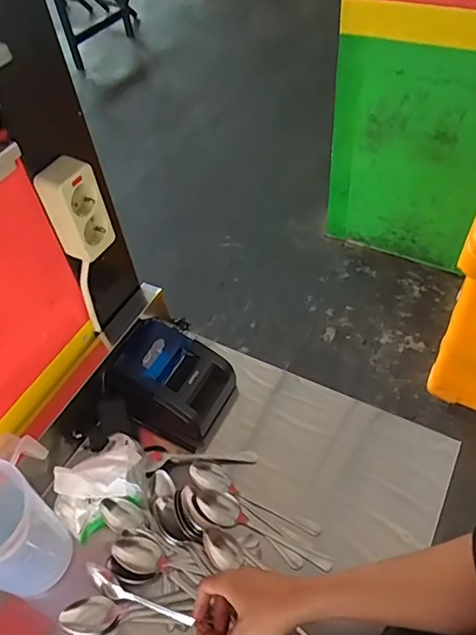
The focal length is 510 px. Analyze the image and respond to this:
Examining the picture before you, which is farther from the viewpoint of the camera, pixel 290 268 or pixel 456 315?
pixel 290 268

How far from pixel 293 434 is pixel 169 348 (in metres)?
0.277

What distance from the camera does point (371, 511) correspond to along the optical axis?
0.726 m

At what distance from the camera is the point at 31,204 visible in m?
0.568

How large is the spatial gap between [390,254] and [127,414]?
1.663 meters

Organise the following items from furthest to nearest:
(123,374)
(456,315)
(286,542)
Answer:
(456,315) → (123,374) → (286,542)

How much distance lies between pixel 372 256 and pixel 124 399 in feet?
5.324

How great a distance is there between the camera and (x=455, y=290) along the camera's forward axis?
6.576 ft

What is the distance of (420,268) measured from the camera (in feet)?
6.881

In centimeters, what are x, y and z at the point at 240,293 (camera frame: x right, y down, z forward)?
(0.9, -9.8, 205.0)

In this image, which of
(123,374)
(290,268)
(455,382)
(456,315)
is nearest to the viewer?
(123,374)

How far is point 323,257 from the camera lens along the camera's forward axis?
7.002 ft

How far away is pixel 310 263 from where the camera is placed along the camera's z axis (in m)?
2.089

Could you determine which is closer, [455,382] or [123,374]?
[123,374]

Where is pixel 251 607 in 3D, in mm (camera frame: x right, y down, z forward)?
(13, 280, 489)

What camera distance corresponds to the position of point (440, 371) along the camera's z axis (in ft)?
5.149

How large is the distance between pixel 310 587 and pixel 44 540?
315 mm

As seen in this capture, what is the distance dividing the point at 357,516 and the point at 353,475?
0.057 metres

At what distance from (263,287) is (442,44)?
0.990 metres

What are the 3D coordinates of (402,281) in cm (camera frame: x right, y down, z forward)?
(66.0, -14.3, 203.2)

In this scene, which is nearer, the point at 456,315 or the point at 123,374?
the point at 123,374

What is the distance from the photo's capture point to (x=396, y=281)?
2.039 metres

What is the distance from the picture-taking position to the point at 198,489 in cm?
64.9
